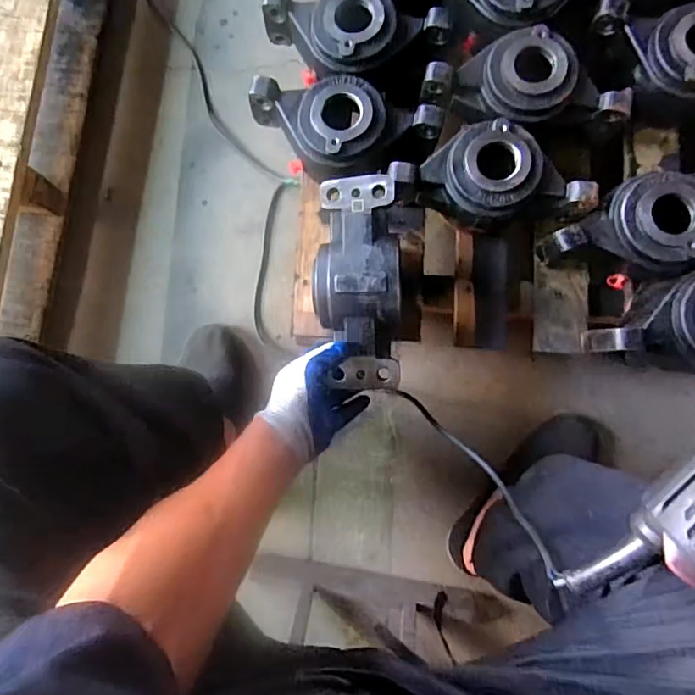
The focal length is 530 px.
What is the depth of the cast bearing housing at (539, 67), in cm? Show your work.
Endpoints: (421, 92), (631, 90)
True span ~ 24.4 cm
Span in pixels = sqrt((631 - 421)**2 + (92 - 90)**2) = 210 px
Distance = focal length * true span / span in pixels = 530 * 24.4 / 210 = 61.6 cm
